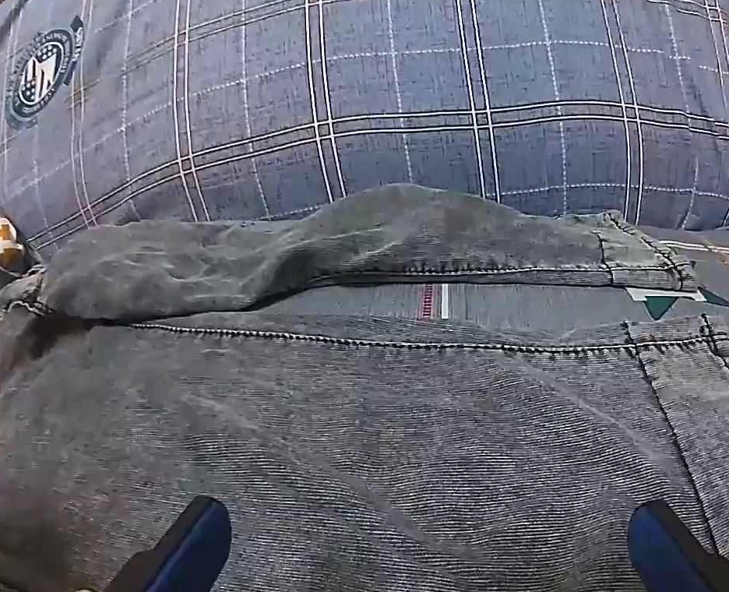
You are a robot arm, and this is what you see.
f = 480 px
So is the point at column 96, row 423 further from the camera than 0.09 m, would you say? Return JSON.
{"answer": true}
How far off is the point at column 183, row 371 from whoever took this picture? I need it in m. Return JSON.
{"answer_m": 0.248}
Can you tell if the point at column 357, row 38 is more than 0.3 m away from the camera? Return JSON.
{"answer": true}
